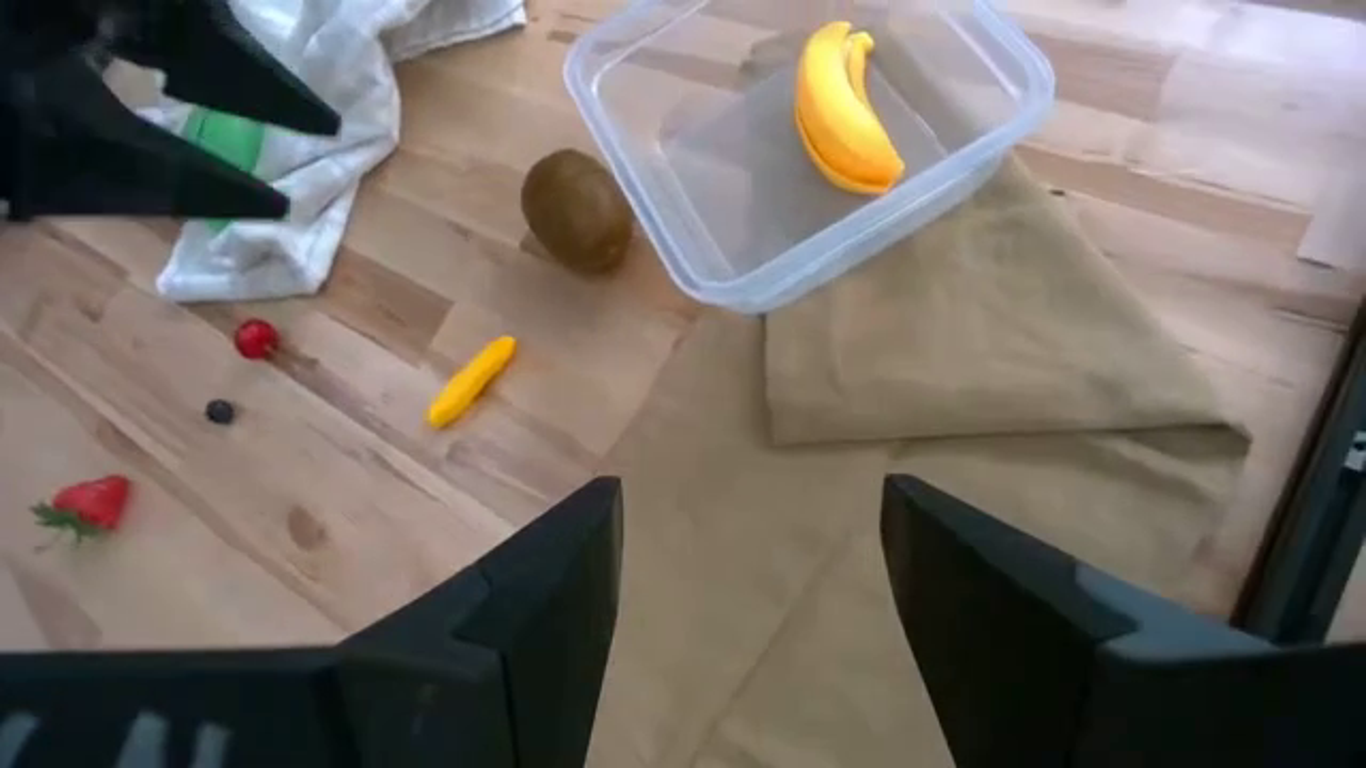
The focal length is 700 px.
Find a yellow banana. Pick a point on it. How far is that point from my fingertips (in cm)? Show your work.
Where the fingertips would meet: at (762, 504), depth ≈ 10.9 cm
Yellow banana: at (842, 107), depth ≈ 32.9 cm
Forward = object depth − fingertip depth = 32.9 − 10.9 = 22.0 cm
Right of the fingertips ≈ 5.9 cm
Down from the fingertips ≈ -15.1 cm
Distance = √(forward² + right² + down²) = √(22.0² + 5.9² + (-15.1)²) = 27.3 cm
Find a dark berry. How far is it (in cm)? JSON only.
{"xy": [218, 408], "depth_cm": 42.3}
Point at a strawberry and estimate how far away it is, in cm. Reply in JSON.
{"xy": [80, 506], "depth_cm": 41.1}
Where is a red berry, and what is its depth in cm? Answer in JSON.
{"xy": [257, 340], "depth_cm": 42.3}
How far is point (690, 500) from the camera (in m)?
0.325
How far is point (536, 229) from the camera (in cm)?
36.1
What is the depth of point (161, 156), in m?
0.229
